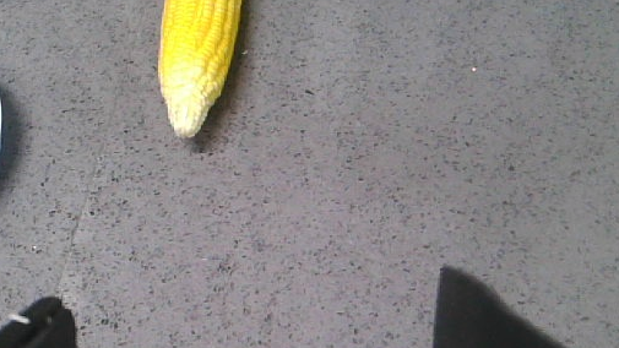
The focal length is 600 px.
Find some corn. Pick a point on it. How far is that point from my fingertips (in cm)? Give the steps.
Where the fingertips would meet: pixel (262, 336), depth ≈ 11.7 cm
Corn: pixel (200, 18), depth ≈ 36.7 cm
Forward = object depth - fingertip depth = 36.7 - 11.7 = 25.0 cm
Right of the fingertips ≈ -3.2 cm
Down from the fingertips ≈ -12.4 cm
Total distance = sqrt(forward^2 + right^2 + down^2) = sqrt(25.0^2 + (-3.2)^2 + (-12.4)^2) = 28.1 cm
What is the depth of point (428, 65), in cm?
39.1
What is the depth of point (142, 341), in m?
0.29
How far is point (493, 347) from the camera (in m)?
0.09
